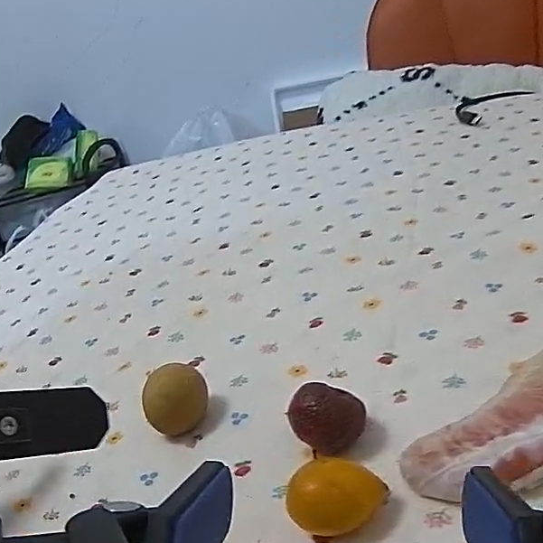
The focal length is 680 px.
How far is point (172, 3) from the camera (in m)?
1.681
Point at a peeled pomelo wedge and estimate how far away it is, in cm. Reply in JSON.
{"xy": [535, 414], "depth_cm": 19.5}
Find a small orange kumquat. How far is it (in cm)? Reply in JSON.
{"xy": [336, 495], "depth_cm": 19.0}
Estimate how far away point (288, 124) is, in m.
1.766
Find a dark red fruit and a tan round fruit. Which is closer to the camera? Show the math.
Dark red fruit: pixel (324, 416), depth ≈ 21.9 cm
Tan round fruit: pixel (175, 398), depth ≈ 24.7 cm
Comparison: 21.9 < 24.7
Answer: dark red fruit
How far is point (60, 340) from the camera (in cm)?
34.6
